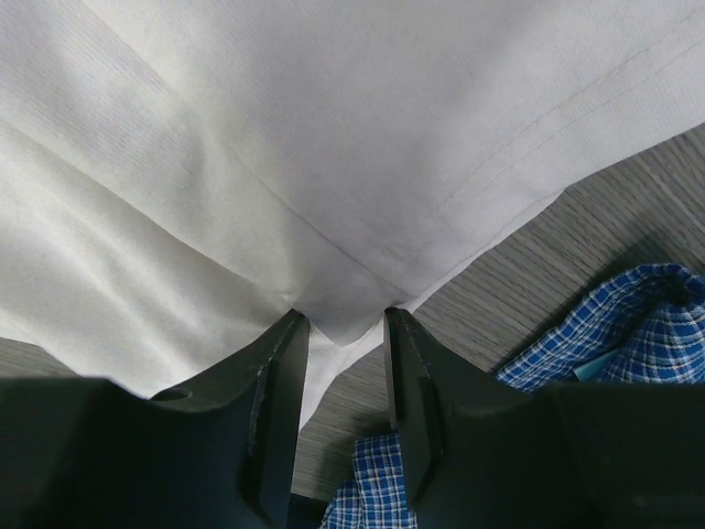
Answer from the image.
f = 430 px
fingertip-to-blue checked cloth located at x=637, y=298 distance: 11 centimeters
